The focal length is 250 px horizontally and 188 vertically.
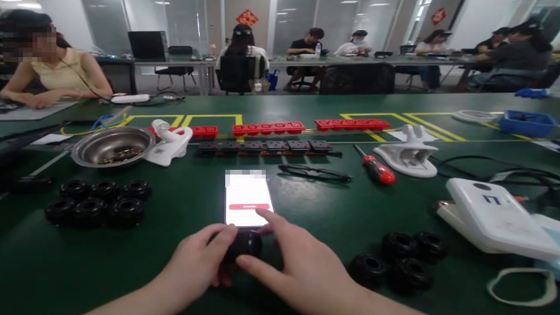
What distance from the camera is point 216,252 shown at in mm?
257

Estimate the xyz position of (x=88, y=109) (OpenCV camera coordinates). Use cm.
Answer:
(-81.3, -26.7, 90.6)

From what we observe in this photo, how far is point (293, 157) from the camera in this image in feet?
1.937

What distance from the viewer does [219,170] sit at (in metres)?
0.514

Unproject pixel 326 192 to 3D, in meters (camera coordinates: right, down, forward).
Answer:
(0.079, 0.080, 0.483)

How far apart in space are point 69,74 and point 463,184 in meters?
1.553

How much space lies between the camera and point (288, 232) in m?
0.281

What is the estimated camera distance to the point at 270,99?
4.220 m

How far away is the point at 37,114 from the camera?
752 mm

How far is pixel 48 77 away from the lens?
1009mm

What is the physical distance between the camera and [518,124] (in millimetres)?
836

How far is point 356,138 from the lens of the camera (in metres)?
0.753

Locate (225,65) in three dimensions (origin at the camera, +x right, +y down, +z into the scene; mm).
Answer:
(-542, -1233, 2307)
